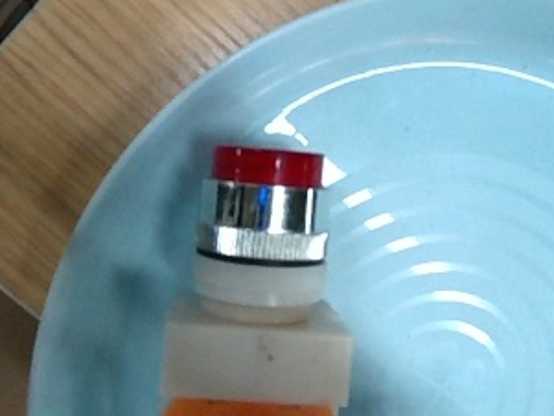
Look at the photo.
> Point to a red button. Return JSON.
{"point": [249, 345]}
